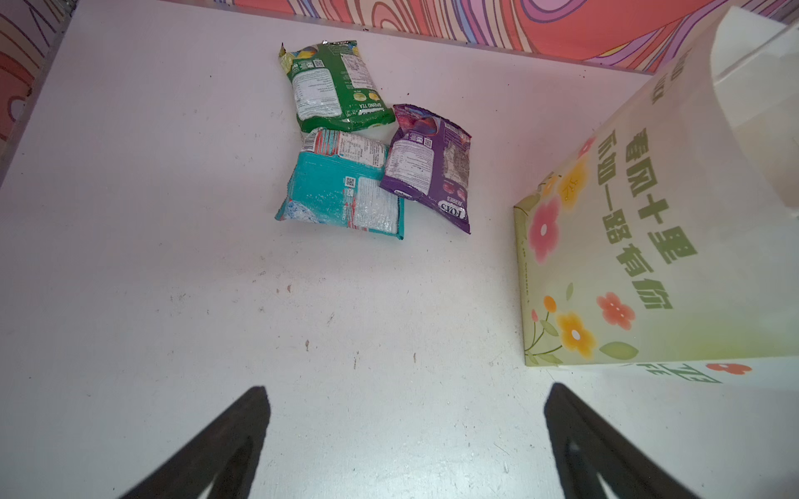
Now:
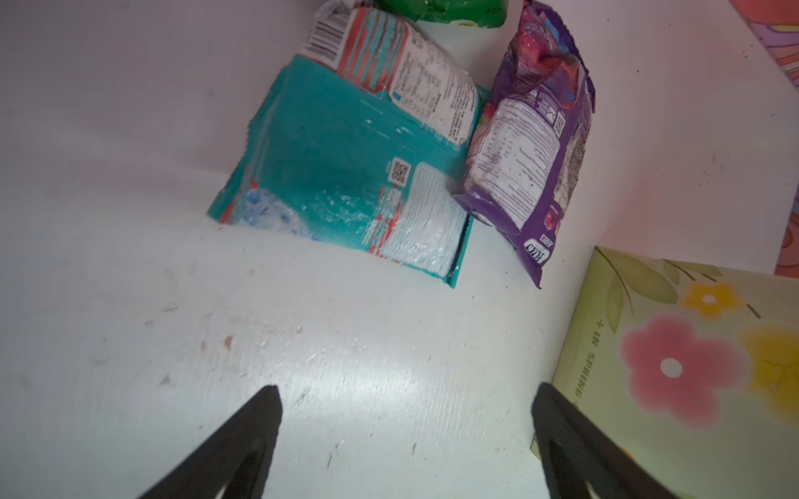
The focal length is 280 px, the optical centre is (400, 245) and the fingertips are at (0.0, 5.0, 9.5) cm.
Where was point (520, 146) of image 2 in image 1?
[406, 156]
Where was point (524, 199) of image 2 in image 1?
[421, 178]
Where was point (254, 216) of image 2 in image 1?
[291, 212]
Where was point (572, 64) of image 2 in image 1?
[428, 118]
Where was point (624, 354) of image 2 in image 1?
[531, 243]
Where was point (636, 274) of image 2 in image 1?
[528, 202]
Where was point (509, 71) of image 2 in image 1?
[399, 133]
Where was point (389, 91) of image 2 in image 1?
[337, 153]
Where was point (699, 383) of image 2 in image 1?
[551, 225]
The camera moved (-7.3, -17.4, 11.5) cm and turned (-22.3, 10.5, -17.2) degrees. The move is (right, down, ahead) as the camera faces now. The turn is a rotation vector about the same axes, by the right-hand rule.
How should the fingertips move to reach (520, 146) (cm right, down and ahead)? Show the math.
In image 1: (406, 156)
Lens distortion: small
Without the rotation = (406, 156) rotated by (22.3, -10.5, 17.2) degrees = (402, 11)
Parallax in y = 11 − 146 = -135 px
Pixels from centre = 11 − 245 = -234 px
Depth = (focal length × move down − pixels from centre × move ahead) ÷ parallax = (280 × (-17.4) − (-234) × 11.5) ÷ (-135) = (-4872 − (-2691)) ÷ (-135) = -2181 ÷ (-135) = 16.2 cm
Right of the camera ≈ 6.9 cm
Down from the camera ≈ -5.3 cm
Offset = (right, down, depth) − fingertips = (6.9, -5.3, 16.2) − (0.0, 5.0, 9.5) = (6.9, -10.3, 6.7) cm
Would the fingertips close on that exact spot? no
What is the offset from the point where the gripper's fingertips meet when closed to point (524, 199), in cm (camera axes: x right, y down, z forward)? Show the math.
In image 1: (421, 178)
Lens distortion: small
Without the rotation = (421, 178) rotated by (22.3, -10.5, 17.2) degrees = (410, 49)
Parallax in y = 49 − 199 = -150 px
Pixels from centre = 49 − 245 = -196 px
Depth = (focal length × move down − pixels from centre × move ahead) ÷ parallax = (280 × (-17.4) − (-196) × 11.5) ÷ (-150) = (-4872 − (-2254)) ÷ (-150) = -2618 ÷ (-150) = 17.5 cm
Right of the camera ≈ 7.7 cm
Down from the camera ≈ -2.7 cm
Offset = (right, down, depth) − fingertips = (7.7, -2.7, 17.5) − (0.0, 5.0, 9.5) = (7.7, -7.7, 8.0) cm
Would the fingertips close on that exact spot? no
